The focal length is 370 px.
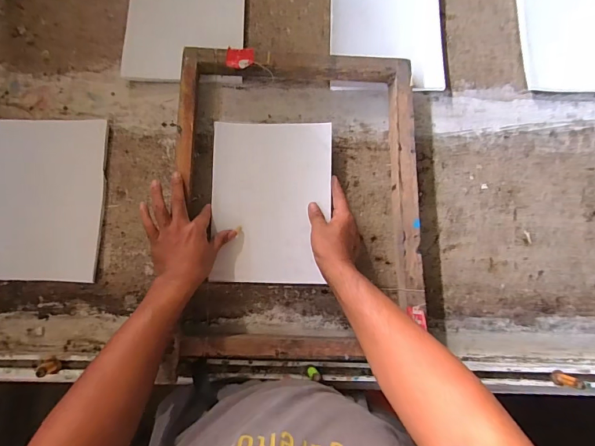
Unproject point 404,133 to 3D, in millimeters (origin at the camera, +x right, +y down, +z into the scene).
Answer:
(173, -151, 625)

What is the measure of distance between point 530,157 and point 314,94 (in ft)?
1.326

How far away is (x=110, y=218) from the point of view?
58.5 centimetres

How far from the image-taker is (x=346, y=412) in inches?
17.24

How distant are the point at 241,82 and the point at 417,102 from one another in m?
0.326

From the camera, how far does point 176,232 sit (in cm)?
52.1

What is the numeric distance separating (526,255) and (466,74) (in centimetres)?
34.1

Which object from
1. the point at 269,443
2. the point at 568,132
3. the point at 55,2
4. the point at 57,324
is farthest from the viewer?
the point at 568,132

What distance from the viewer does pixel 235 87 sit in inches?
25.39

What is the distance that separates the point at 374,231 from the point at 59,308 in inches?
20.85

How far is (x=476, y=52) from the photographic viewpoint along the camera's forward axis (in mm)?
720

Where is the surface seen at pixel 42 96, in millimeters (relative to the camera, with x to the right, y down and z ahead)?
(-456, -225, 591)

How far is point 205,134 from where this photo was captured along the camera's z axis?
2.063 ft

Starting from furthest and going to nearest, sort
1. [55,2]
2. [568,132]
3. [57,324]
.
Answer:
[568,132], [55,2], [57,324]

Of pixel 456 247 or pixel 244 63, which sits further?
pixel 456 247

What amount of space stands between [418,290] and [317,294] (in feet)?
0.504

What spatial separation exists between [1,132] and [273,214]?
47.2cm

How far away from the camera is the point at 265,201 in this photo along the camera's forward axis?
0.620 meters

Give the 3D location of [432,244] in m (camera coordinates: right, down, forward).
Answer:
(0.226, 0.033, 0.662)

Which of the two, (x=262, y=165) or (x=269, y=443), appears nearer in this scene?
(x=269, y=443)

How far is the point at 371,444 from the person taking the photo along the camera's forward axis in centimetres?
39.5

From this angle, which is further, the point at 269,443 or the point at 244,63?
the point at 244,63

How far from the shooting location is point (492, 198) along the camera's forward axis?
2.244 ft
